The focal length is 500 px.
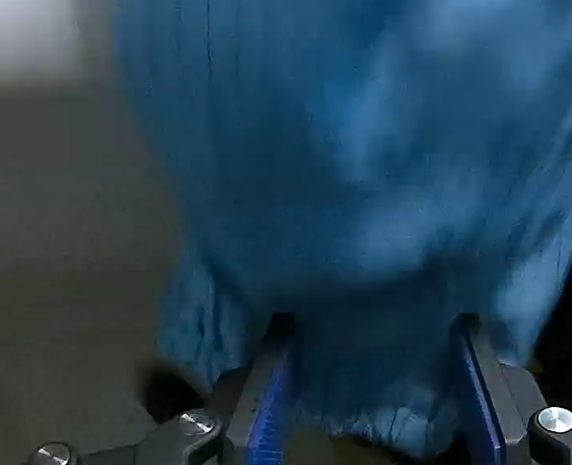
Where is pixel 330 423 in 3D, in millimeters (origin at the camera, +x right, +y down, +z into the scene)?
(10, 49, 119)

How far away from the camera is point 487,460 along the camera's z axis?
7.0cm

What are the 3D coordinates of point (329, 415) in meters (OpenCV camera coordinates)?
(0.010, 0.046, 0.118)

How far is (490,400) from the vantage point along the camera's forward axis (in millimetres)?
79

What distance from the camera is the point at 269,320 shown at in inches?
4.26

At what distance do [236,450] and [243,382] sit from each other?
0.061 feet

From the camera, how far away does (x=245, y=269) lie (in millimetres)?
103

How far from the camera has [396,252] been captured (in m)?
0.095

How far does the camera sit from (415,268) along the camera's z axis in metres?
0.097

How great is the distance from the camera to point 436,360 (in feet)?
0.356

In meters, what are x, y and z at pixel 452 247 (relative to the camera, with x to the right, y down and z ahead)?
(0.034, 0.003, 0.097)

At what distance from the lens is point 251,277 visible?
104 millimetres

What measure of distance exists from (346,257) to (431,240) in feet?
0.057

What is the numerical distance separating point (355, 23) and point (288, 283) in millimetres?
53

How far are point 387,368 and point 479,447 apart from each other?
3.6 centimetres

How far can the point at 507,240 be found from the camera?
0.332 feet
